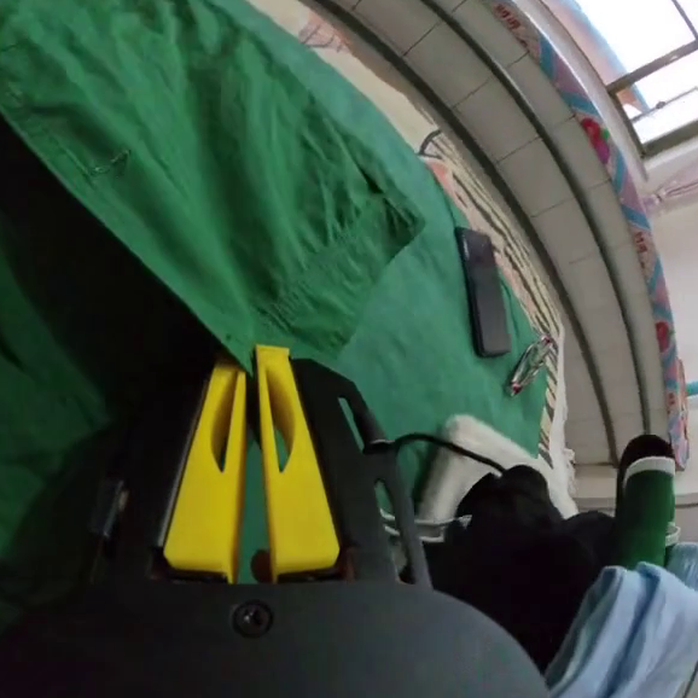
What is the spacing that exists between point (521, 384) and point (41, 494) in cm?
60.5

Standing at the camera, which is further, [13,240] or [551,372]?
[551,372]

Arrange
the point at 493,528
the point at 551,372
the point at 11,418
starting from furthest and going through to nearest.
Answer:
the point at 551,372 → the point at 493,528 → the point at 11,418

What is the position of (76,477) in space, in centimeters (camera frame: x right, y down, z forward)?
(-15.2, 7.6, 14.1)

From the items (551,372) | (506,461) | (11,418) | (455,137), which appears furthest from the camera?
(455,137)

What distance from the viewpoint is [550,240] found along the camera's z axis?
1.227 m

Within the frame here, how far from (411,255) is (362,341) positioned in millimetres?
159

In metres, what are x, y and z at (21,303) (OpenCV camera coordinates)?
(-0.184, -0.028, 0.130)

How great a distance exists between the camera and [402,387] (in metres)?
0.362

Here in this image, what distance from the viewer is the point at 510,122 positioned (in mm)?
979

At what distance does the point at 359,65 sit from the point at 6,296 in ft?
2.323

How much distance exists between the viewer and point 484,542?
0.214 metres

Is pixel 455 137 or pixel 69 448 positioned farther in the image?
pixel 455 137

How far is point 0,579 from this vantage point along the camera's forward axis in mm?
90

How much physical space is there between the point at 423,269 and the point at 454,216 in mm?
153

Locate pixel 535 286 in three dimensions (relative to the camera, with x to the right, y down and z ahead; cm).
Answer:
(45.4, -14.6, 76.3)

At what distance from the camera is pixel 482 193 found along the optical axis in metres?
0.697

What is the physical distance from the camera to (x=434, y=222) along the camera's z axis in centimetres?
47.4

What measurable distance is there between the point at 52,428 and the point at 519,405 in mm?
614

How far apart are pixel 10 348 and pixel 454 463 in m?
0.390

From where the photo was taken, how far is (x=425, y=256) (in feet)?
1.467

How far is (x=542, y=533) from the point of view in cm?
18.6

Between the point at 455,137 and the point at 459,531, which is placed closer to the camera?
the point at 459,531
